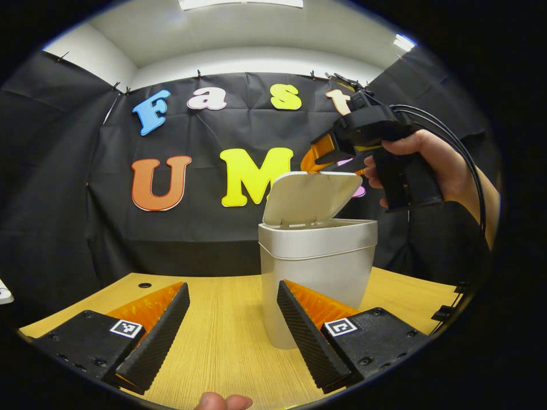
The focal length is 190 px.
extra depth of the garbage bin at x=315, y=273 over pixel x=146, y=305	155 mm
the garbage bin at x=315, y=273 to the wooden desk at x=221, y=342 dist	275 mm
depth reading for the wooden desk at x=221, y=342	270 mm
3D distance between pixel x=250, y=138 and pixel x=146, y=305	859 mm
